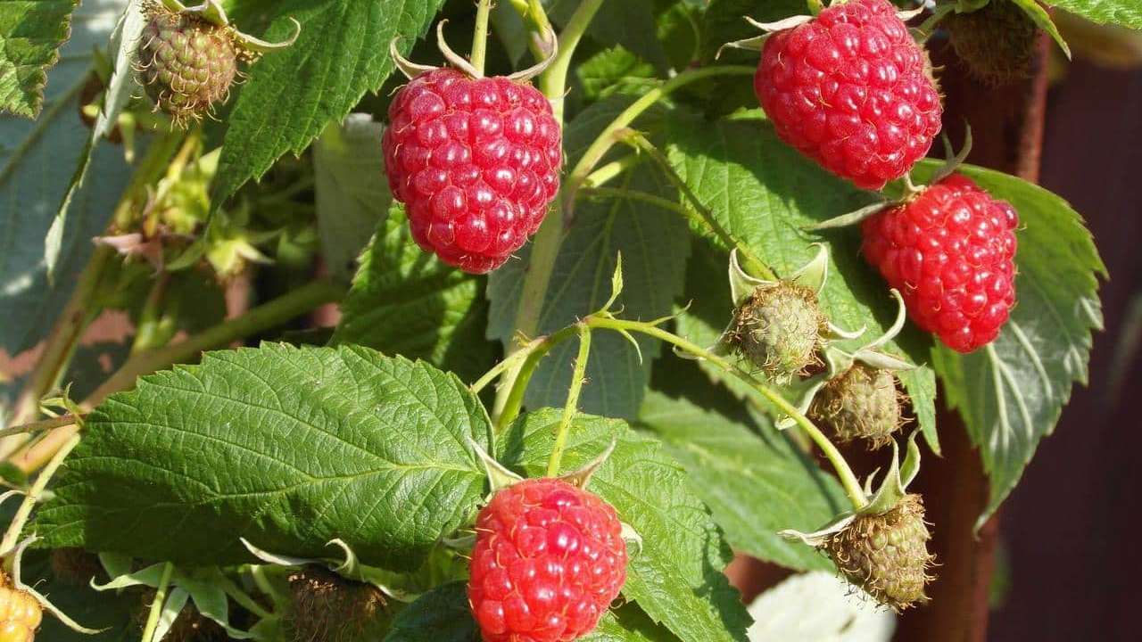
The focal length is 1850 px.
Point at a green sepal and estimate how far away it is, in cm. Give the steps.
Location: (896, 479)
Edge pixels: (873, 514), (918, 431)
Size in pixels = sqrt((918 - 873)^2 + (514 - 431)^2) = 94 px
True size: about 1.1 cm
Depth = focal length * true size / size in pixels = 1850 * 1.1 / 94 = 21.6 cm
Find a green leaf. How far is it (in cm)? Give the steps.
Location: (274, 460)
Edge pixels: (58, 481), (486, 440)
Size in pixels = sqrt((486 - 58)^2 + (481 - 440)^2) = 430 px
True size: about 5.3 cm
Depth = focal length * true size / size in pixels = 1850 * 5.3 / 430 = 22.8 cm
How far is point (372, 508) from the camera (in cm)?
22.3
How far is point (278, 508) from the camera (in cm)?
22.4
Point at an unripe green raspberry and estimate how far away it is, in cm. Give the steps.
Location: (886, 553)
Edge pixels: (875, 515), (902, 608)
Size in pixels = sqrt((902 - 875)^2 + (608 - 515)^2) = 97 px
True size: about 1.2 cm
Depth = focal length * true size / size in pixels = 1850 * 1.2 / 97 = 22.9 cm
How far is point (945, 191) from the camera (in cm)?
25.1
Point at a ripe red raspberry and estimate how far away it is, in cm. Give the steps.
Location: (472, 165)
Edge pixels: (449, 69), (494, 267)
Size in pixels = sqrt((494 - 449)^2 + (267 - 69)^2) = 203 px
True size: about 2.4 cm
Depth = focal length * true size / size in pixels = 1850 * 2.4 / 203 = 21.9 cm
